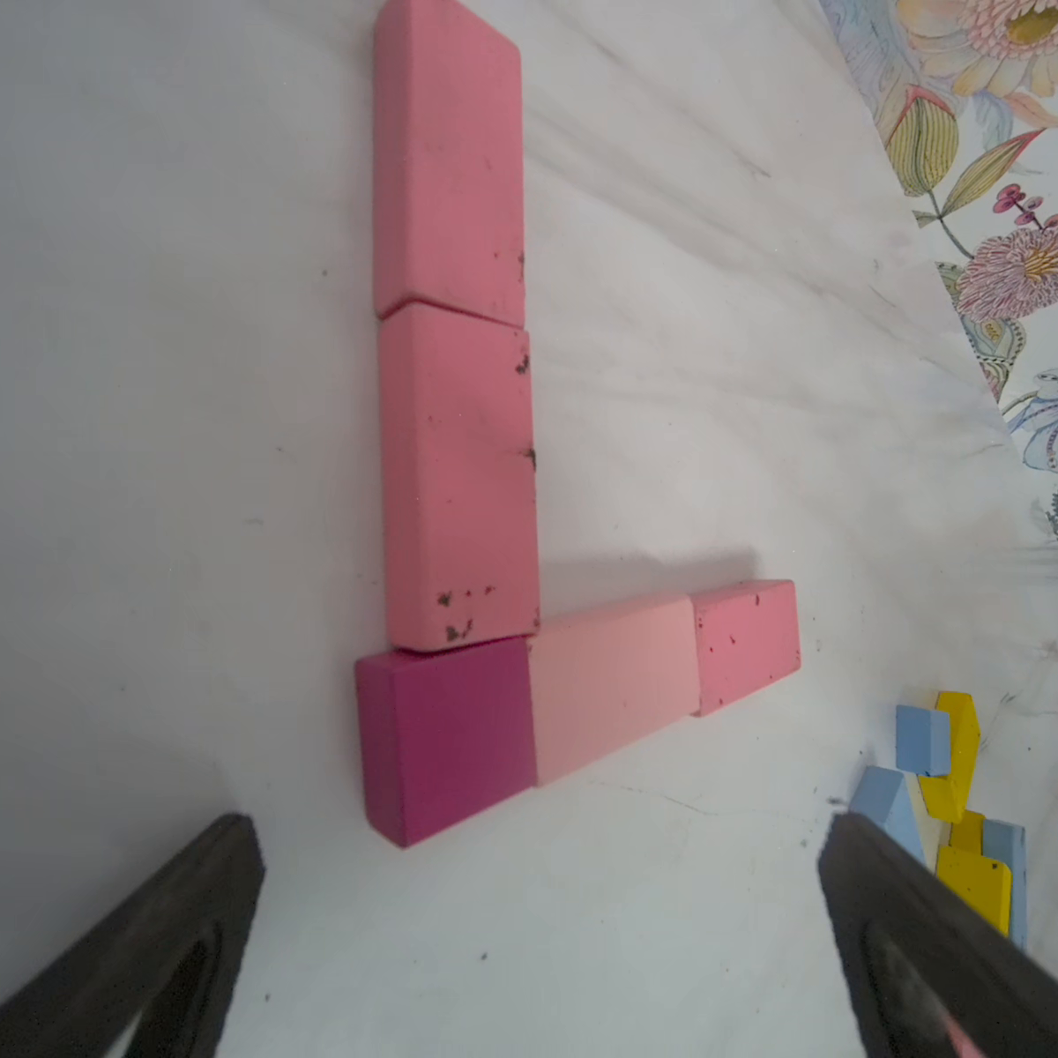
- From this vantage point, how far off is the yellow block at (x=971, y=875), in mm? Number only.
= 307
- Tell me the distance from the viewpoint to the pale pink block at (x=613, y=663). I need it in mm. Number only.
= 139
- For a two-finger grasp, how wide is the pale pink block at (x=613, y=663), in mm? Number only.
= 31
